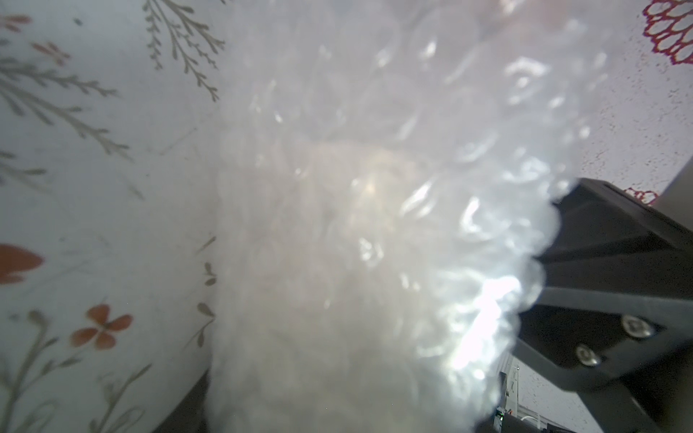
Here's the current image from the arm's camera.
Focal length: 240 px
Give the depth of point 138,176 relative to the camera.
Answer:
Depth: 7.5 centimetres.
depth from camera for point 51,399
Answer:
Its depth is about 6.1 centimetres.
Distance from point 112,122 to point 159,348?
Answer:
Roughly 6.8 centimetres.
What depth does the camera see point 218,285 at?
Answer:
It's 9.4 centimetres away.
Does point 112,122 lie beyond 4.7 centimetres of the camera? Return a boolean.
Answer:
true
Compute the depth of point 92,110 in camera coordinates.
Answer:
Depth: 6.6 centimetres.
Give an estimate of the distance between point 218,285 and point 138,176.
Answer:
That's roughly 4.4 centimetres.
what depth is point 159,348 at
Answer:
Approximately 8.2 centimetres.
